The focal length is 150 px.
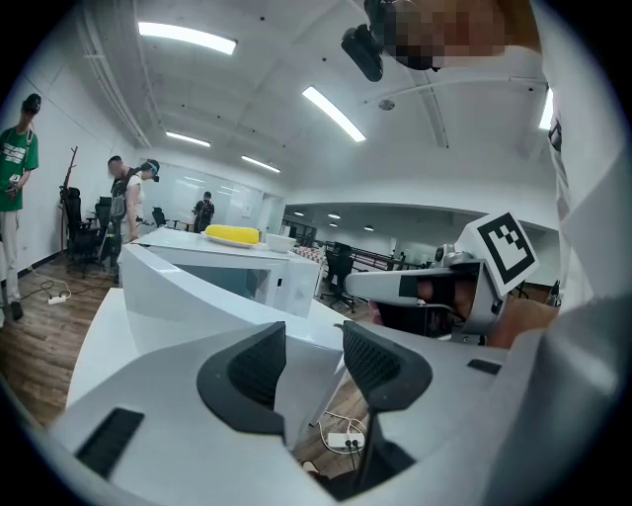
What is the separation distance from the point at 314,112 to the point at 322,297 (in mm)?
3971

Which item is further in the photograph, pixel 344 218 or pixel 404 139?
pixel 344 218

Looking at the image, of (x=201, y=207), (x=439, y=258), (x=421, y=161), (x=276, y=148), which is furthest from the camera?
(x=276, y=148)

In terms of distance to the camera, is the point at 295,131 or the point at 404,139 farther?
the point at 295,131

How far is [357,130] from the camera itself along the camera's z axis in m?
1.86

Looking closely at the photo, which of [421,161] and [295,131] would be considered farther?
[295,131]

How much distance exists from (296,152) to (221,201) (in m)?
3.00

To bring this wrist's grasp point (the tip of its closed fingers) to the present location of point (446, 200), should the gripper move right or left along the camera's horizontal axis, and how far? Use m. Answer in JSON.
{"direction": "right", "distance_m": 2.372}

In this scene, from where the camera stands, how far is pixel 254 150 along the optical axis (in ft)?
14.50

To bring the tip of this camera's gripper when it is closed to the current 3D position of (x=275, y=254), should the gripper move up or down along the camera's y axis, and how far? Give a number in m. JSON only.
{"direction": "up", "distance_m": 0.043}

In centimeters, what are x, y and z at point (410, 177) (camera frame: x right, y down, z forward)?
(194.8, -150.1, 257.9)

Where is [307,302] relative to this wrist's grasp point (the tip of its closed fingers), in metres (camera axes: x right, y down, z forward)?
(-0.030, 0.104, 0.327)

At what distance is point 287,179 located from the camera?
18.445 feet

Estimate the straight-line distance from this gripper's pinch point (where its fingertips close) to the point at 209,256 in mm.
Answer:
274

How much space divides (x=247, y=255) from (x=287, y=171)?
6.14 m

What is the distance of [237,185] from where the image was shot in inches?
183.88

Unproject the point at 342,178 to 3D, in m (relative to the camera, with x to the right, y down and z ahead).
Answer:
(0.736, -1.964, 3.792)

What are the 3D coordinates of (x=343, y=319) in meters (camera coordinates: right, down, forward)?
(0.129, 0.317, 0.644)

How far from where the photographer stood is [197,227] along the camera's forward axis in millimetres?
3034

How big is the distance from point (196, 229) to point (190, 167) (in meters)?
2.44

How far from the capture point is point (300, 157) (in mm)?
4695

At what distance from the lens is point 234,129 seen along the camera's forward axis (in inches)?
132.32

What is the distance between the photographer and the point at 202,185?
397.1 cm

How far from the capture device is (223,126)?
3.17 meters

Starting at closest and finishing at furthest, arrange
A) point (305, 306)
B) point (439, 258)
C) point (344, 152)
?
point (439, 258), point (305, 306), point (344, 152)

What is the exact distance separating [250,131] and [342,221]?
4503 millimetres

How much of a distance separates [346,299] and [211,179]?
5.36 m
